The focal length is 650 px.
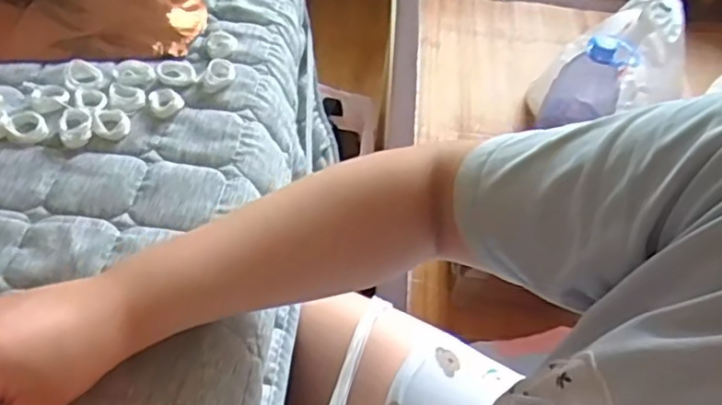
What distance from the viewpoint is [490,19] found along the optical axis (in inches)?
50.99

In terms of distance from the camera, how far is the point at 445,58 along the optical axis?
1172mm

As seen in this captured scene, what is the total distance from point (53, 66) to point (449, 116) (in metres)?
0.669

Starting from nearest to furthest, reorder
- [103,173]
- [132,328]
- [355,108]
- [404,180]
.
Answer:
[132,328]
[404,180]
[103,173]
[355,108]

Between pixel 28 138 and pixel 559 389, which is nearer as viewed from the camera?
pixel 559 389

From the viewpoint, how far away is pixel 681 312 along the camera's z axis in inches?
10.54

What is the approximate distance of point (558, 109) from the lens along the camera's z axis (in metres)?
1.027

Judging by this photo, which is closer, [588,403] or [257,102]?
[588,403]

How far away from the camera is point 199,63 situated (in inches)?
23.23

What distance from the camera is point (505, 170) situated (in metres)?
0.392

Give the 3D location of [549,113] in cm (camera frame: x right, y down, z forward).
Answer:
(30.0, -14.1, 104.0)

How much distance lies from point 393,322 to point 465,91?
22.26 inches

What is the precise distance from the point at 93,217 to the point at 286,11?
31.3 centimetres

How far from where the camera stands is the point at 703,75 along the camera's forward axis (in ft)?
4.374

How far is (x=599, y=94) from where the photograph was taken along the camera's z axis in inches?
39.43

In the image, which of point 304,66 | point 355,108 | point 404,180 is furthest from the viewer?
point 355,108

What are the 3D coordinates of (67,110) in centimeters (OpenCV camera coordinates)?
(-23.7, -7.4, 52.8)

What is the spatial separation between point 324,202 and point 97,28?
0.382 meters

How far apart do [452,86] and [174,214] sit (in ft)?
2.442

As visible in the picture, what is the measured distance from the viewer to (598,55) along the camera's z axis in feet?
2.880

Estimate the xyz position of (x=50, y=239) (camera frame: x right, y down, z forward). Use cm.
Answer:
(-22.3, 2.7, 46.9)

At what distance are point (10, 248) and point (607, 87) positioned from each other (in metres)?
0.841

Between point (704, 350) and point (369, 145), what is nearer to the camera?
point (704, 350)
